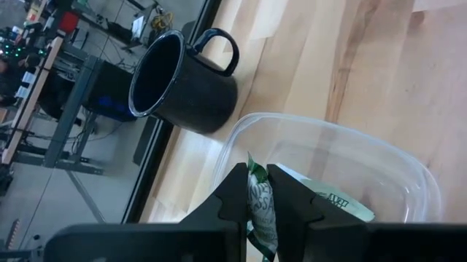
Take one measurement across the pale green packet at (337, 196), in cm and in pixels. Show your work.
Real size ≈ 8.3 cm
Opposite edges: (281, 163), (373, 218)
Size in pixels = sqrt((373 - 281)^2 + (218 - 163)^2) = 107 px
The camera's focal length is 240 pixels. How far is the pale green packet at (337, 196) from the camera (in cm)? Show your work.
Depth = focal length * real size / size in pixels = 240 * 8.3 / 107 = 18.6 cm
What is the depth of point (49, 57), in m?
2.02
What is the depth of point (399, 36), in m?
0.18
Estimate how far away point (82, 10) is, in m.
2.99
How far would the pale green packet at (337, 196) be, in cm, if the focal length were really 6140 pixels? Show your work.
Depth = focal length * real size / size in pixels = 6140 * 8.3 / 107 = 476.3 cm
